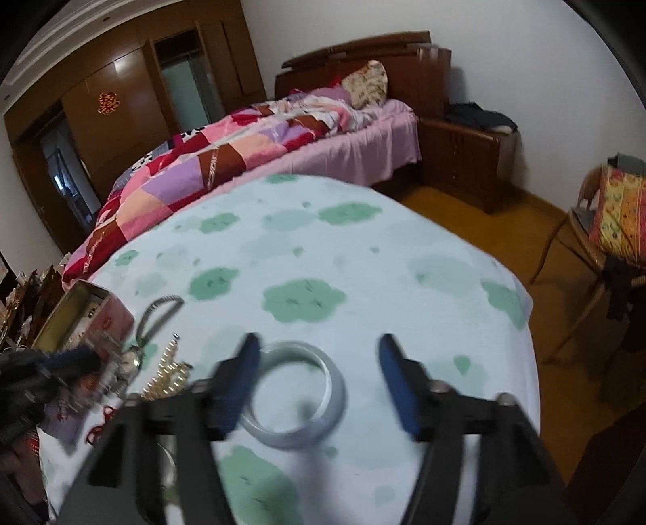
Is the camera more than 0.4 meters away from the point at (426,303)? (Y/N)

N.

